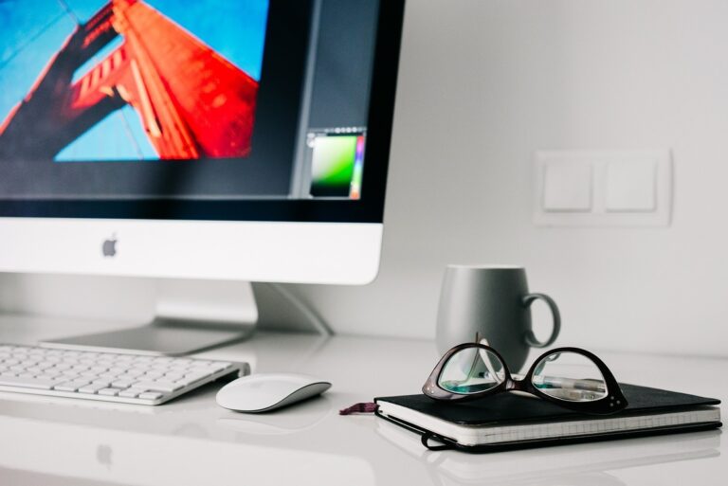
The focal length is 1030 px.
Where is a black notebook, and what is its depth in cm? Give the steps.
Position in the image: (545, 419)
Edges: (380, 416), (718, 416)
Apparent span = 718 − 380 = 338 px
Actual span ≈ 22.8 cm
Depth = focal length × actual span ÷ apparent span = 1030 × 22.8 ÷ 338 = 69.5 cm
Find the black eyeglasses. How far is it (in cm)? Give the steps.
Position in the image: (539, 381)
Edges: (433, 371), (621, 390)
Apparent span = √((621 − 433)² + (390 − 371)²) = 189 px
Actual span ≈ 13.1 cm
Depth = focal length × actual span ÷ apparent span = 1030 × 13.1 ÷ 189 = 71.4 cm
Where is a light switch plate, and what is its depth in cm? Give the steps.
Position in the image: (603, 188)
Edges: (534, 188), (671, 188)
Apparent span = 671 − 534 = 137 px
Actual span ≈ 14.7 cm
Depth = focal length × actual span ÷ apparent span = 1030 × 14.7 ÷ 137 = 110.5 cm
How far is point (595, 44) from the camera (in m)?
1.119
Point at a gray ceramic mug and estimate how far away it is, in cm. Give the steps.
Position in the image: (490, 311)
Edges: (440, 293), (557, 335)
Apparent span = √((557 − 440)² + (335 − 293)²) = 124 px
Actual span ≈ 11.1 cm
Depth = focal length × actual span ÷ apparent span = 1030 × 11.1 ÷ 124 = 92.2 cm
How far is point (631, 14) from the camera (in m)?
1.106
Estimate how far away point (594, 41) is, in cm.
112.0
